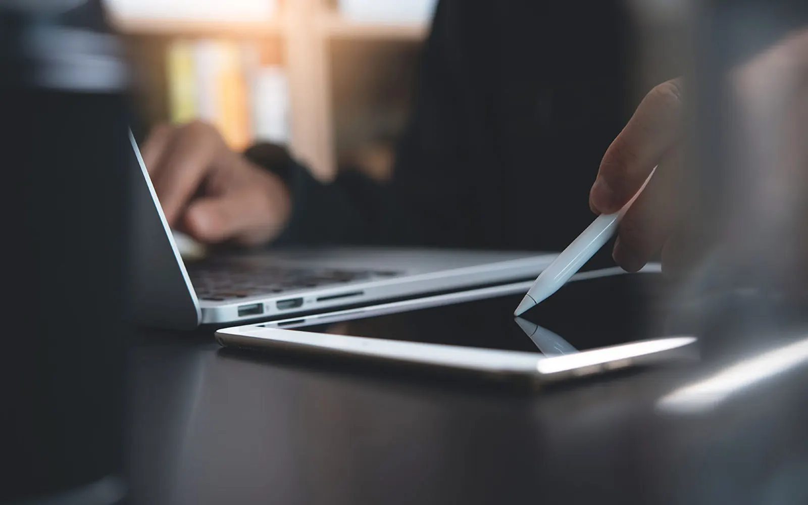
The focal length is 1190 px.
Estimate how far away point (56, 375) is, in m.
0.268
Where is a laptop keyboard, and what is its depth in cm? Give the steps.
Pixel: (268, 280)
Opposite edges: (191, 281), (399, 273)
Apparent span = sqrt((399 - 191)^2 + (281 - 273)^2) = 208 px
True span ≈ 9.8 cm
Distance from the camera = focal length * true span / apparent span = 1190 * 9.8 / 208 = 56.1 cm
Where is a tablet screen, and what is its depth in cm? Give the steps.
Pixel: (553, 315)
Opposite edges: (301, 328), (663, 305)
Apparent span = sqrt((663 - 301)^2 + (328 - 305)^2) = 363 px
True span ≈ 13.3 cm
Distance from the camera = focal length * true span / apparent span = 1190 * 13.3 / 363 = 43.6 cm
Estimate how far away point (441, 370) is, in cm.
37.1
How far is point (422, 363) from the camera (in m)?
0.376
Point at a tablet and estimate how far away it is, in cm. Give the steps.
Pixel: (494, 333)
Opposite edges: (219, 339), (691, 336)
Apparent span = sqrt((691 - 219)^2 + (339 - 336)^2) = 472 px
True span ≈ 16.4 cm
Distance from the camera = focal length * true span / apparent span = 1190 * 16.4 / 472 = 41.3 cm
